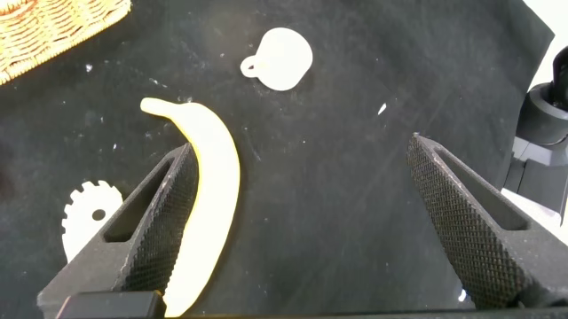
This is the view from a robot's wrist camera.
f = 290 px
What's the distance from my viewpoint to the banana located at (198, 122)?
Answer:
9.8 inches
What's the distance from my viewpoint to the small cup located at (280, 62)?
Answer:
11.2 inches
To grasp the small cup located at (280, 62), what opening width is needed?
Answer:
2.1 inches
